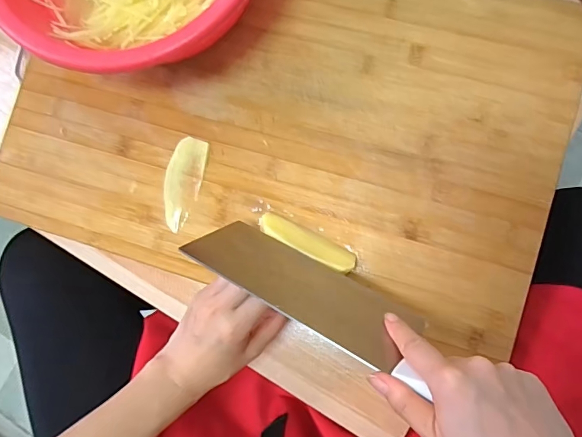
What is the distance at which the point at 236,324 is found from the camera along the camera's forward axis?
1.095 feet

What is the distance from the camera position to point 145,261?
42.8cm

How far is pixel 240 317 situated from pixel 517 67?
333 millimetres

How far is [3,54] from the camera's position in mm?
514

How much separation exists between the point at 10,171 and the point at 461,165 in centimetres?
44.9

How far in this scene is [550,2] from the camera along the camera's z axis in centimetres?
38.0

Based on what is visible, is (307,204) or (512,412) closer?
(512,412)

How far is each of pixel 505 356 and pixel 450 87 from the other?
249mm

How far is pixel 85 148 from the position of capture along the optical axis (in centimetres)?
45.2

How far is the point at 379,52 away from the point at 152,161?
246mm

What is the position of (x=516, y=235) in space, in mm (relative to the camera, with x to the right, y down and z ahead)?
(204, 15, 371)

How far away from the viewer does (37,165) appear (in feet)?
1.500

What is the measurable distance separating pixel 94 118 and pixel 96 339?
0.923 feet

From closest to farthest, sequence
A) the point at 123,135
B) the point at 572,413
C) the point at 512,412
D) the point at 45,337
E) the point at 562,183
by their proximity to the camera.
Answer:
the point at 512,412, the point at 572,413, the point at 123,135, the point at 45,337, the point at 562,183

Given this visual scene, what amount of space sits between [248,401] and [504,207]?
1.036 ft

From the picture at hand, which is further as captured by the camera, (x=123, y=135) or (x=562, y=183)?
(x=562, y=183)

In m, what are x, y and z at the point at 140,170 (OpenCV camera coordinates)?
(-0.147, -0.048, 0.436)

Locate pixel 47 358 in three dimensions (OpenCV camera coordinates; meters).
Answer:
(-0.264, 0.153, 0.492)

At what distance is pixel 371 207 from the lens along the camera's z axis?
392mm

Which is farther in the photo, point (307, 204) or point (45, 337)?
point (45, 337)

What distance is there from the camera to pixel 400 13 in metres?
0.405

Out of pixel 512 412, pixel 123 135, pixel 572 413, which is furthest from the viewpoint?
pixel 123 135

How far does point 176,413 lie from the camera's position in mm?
344
